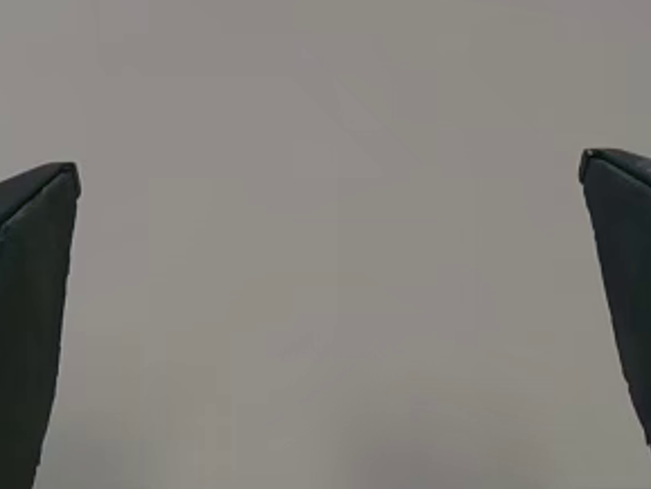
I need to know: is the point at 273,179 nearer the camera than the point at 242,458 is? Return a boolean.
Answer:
false
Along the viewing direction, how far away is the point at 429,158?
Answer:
I'd estimate 270 mm.
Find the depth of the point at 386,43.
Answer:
Looks like 317 mm.
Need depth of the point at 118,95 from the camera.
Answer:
The camera is 272 mm from the point at 118,95.
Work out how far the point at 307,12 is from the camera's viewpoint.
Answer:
Its depth is about 326 mm.
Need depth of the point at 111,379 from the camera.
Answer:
196 mm or so.
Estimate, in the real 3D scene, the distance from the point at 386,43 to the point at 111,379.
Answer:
Close to 172 mm.
